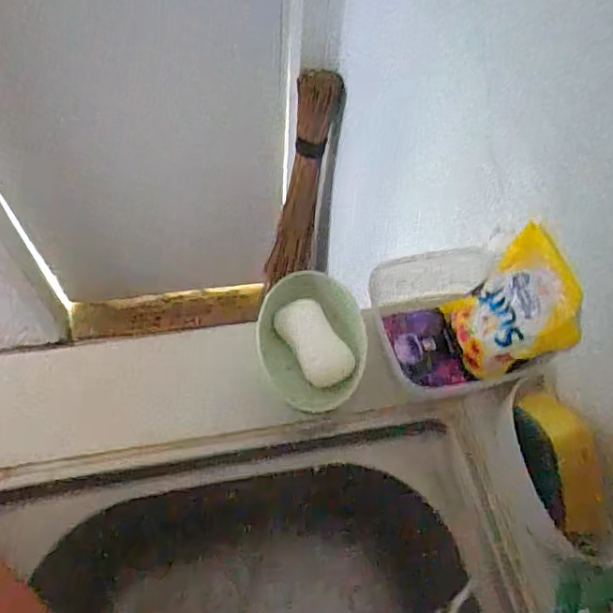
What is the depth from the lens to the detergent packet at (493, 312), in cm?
44.2
